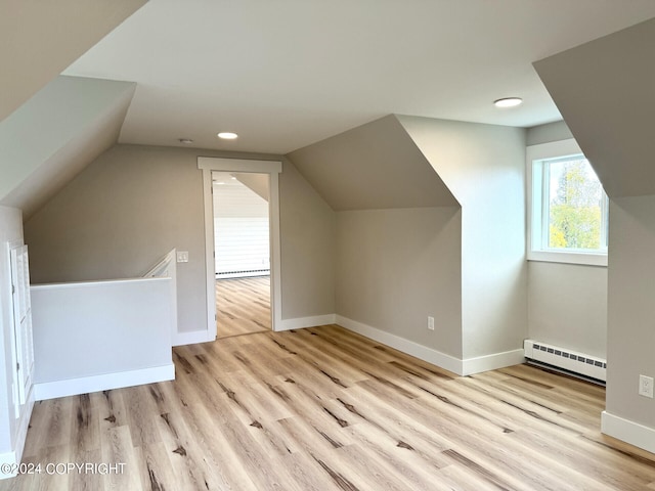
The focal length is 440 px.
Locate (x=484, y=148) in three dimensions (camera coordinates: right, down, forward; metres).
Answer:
(1.37, -0.85, 3.85)

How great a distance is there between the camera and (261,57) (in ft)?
7.14

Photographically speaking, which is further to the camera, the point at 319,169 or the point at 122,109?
the point at 319,169

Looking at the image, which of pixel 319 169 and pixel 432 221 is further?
pixel 319 169

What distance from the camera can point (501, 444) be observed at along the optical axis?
8.67 ft

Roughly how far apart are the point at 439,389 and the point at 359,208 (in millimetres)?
2314

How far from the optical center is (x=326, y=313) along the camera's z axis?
574 cm

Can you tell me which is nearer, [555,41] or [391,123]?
[555,41]

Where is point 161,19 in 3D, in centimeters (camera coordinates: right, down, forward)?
(-66, -90, 175)

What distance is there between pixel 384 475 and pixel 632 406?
1566 millimetres

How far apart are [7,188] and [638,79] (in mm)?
3131

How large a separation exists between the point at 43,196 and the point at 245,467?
2717 mm

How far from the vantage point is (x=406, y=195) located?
420 cm

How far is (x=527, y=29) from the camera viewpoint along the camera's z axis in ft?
6.17

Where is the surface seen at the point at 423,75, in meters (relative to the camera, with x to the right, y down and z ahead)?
(0.54, -0.96, 2.47)

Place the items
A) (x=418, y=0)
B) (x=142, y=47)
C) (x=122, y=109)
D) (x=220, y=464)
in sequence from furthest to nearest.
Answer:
(x=122, y=109) → (x=220, y=464) → (x=142, y=47) → (x=418, y=0)

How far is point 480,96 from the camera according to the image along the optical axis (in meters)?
2.93

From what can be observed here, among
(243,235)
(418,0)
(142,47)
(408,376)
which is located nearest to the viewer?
(418,0)

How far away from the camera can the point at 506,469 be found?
238 cm

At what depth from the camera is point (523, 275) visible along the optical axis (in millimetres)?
4094

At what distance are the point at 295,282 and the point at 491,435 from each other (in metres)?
3.17

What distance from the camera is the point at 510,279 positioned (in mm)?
4031

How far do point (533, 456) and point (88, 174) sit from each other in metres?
4.44
